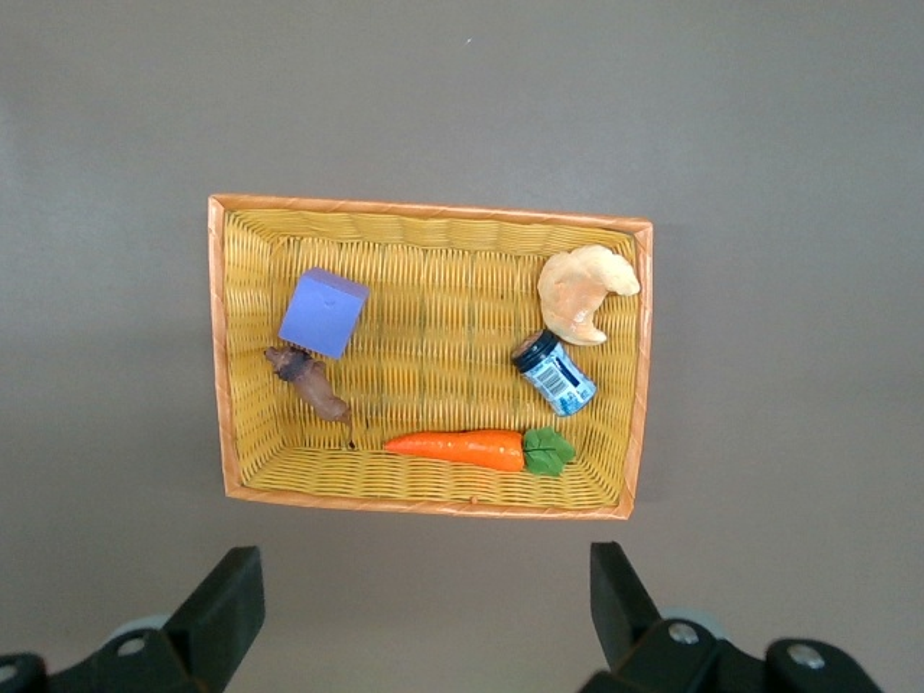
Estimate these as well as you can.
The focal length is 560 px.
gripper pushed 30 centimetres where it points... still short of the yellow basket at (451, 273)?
Yes.
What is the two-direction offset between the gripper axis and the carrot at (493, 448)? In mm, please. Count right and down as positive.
(42, 84)
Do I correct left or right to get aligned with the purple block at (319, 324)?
left
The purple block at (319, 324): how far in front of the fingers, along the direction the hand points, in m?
0.346
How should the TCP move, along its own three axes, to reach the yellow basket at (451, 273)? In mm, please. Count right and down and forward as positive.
(1, -88, 405)
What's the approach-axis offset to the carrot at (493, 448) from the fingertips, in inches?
15.1
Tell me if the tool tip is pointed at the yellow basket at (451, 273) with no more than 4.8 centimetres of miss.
No.
